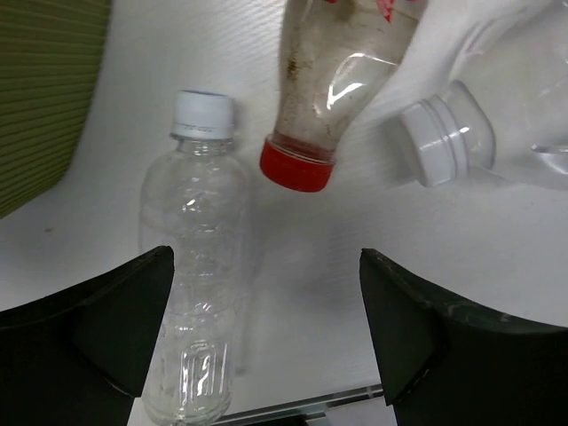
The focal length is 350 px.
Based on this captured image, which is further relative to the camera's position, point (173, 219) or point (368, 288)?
point (173, 219)

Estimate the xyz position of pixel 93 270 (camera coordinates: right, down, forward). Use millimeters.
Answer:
(-137, 40, 258)

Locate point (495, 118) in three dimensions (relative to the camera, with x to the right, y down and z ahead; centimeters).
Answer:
(8.8, -4.0, 13.9)

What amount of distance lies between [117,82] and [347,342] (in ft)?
0.773

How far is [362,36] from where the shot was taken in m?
0.155

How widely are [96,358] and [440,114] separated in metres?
0.153

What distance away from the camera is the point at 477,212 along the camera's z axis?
215 mm

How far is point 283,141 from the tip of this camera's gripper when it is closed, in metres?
0.064

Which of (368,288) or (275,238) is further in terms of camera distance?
(275,238)

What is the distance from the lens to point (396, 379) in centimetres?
10.2

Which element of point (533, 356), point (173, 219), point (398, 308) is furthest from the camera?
point (173, 219)

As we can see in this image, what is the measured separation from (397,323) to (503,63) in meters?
0.110

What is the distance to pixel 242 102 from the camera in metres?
0.202

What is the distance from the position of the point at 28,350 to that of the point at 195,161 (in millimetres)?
143

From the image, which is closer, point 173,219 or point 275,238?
point 173,219

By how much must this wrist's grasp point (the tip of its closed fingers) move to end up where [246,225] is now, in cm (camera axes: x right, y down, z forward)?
(-1.5, -1.0, 8.2)

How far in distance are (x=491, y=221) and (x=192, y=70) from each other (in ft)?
0.666

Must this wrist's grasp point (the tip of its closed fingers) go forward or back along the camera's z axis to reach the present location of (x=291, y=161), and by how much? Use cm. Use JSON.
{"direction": "forward", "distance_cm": 2.6}

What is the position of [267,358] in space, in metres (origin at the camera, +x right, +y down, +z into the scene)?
(-0.008, 0.113, 0.276)

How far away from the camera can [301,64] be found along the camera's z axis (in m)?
0.167

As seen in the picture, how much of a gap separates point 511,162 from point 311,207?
11.1 cm

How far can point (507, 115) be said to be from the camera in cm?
13.8

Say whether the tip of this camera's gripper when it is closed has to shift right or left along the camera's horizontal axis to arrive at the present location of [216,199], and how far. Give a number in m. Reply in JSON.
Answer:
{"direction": "left", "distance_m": 0.030}

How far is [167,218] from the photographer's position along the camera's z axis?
20.5cm

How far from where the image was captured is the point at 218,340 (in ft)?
0.815

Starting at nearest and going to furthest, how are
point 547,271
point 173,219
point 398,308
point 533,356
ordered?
point 533,356, point 398,308, point 173,219, point 547,271

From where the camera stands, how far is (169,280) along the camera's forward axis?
5.81 inches
